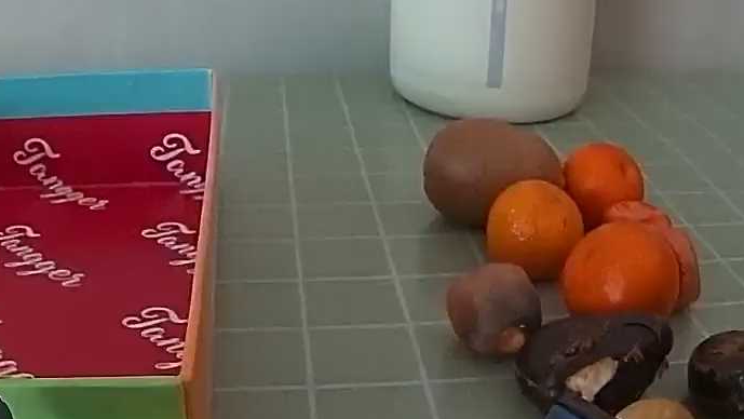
Q: Is it true that the small brown fruit at (495, 303) is anywhere but the right half of the image?
A: no
Q: A horizontal line sweeps up the photo from the bottom edge. Which of the kiwi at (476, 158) or the small brown fruit at (495, 303) does it touch first?
A: the small brown fruit
Q: Ranking the objects by how close they appear to the image's bottom edge, closest first, does the kiwi rank above the small brown fruit at (495, 303)?
A: no
